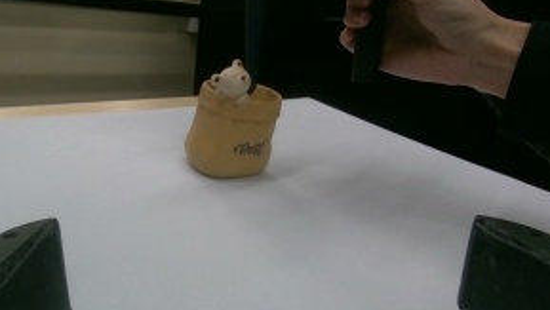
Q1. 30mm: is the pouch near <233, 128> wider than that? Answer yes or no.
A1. Yes

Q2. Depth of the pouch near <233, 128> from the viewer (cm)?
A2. Roughly 36.0cm

